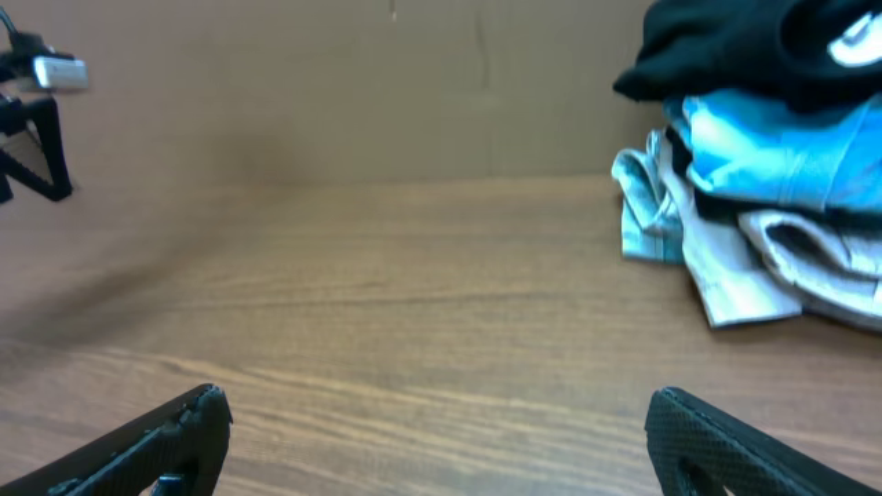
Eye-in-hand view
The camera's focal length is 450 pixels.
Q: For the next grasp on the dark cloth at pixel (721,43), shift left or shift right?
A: right
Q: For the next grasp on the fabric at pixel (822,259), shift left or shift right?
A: right
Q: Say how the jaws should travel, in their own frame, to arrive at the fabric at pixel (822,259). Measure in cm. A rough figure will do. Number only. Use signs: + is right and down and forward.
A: (24, 5, 18)
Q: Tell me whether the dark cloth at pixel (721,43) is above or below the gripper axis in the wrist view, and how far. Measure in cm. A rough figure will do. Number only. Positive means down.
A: -7
